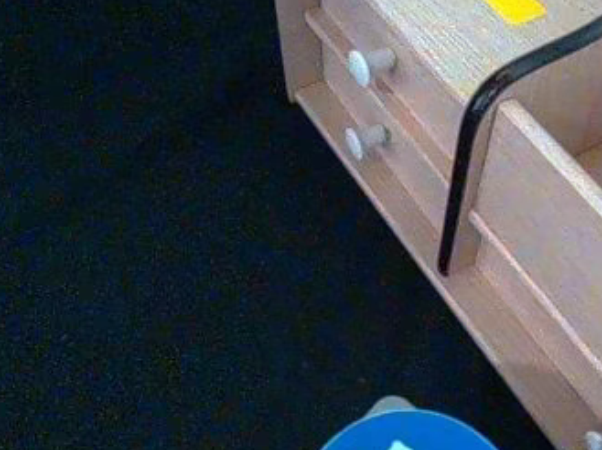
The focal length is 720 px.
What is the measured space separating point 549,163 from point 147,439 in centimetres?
14.9

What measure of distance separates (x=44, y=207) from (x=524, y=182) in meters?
0.184

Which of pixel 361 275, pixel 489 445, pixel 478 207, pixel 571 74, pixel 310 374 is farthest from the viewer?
pixel 361 275

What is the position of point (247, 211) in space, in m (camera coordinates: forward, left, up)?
(0.280, 0.020, 0.005)

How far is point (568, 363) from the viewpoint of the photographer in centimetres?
21.6

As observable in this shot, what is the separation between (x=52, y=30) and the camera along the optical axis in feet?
1.129

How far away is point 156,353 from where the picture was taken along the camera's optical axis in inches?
9.74

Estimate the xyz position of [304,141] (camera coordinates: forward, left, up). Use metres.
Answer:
(0.299, -0.002, 0.034)

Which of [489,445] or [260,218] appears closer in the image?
[489,445]

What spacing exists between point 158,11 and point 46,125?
8.0 cm

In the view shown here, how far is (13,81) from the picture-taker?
32.6cm

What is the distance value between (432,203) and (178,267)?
94 millimetres

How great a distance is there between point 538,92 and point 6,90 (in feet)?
0.756

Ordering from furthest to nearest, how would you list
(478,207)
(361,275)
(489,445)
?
(361,275), (478,207), (489,445)

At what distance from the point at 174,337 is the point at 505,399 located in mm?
113

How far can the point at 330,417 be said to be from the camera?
230 millimetres

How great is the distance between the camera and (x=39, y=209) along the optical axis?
28.5 centimetres

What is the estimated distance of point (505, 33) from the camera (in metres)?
0.210

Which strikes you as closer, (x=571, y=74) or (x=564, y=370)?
(x=571, y=74)

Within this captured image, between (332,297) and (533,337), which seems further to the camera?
(332,297)

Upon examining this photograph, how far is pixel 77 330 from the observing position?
25.4 cm

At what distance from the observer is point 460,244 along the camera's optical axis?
0.772 feet

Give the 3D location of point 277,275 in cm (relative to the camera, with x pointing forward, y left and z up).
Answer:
(26.2, 0.8, -1.8)
